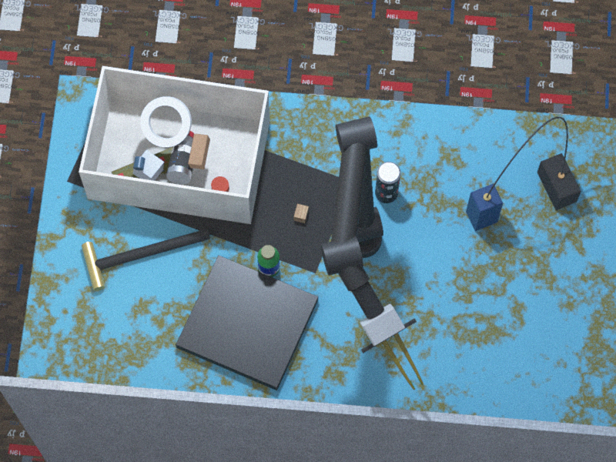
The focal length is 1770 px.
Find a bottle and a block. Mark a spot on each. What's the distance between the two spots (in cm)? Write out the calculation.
Bottle: at (181, 162), depth ≈ 398.4 cm
Block: at (301, 213), depth ≈ 403.9 cm
Gap in the image plane ≈ 29.3 cm
Depth gap = 403.9 − 398.4 = 5.5 cm
Straight-line distance = √(gap in the image plane² + depth gap²) = √(29.3² + 5.5²) = 29.8 cm
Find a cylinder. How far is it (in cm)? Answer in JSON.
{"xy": [138, 163], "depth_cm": 397.3}
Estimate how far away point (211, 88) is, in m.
4.01
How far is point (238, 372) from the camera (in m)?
3.92
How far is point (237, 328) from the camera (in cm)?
394.7
